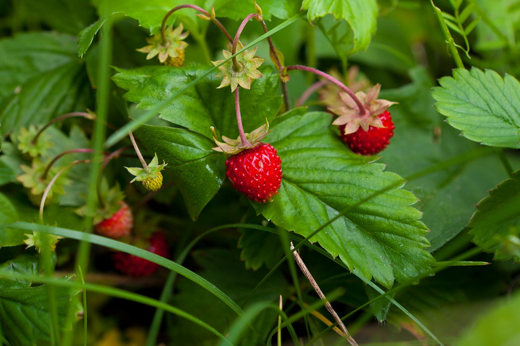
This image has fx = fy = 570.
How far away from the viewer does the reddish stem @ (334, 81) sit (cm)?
11 centimeters.
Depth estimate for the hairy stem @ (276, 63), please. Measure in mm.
118 millimeters.
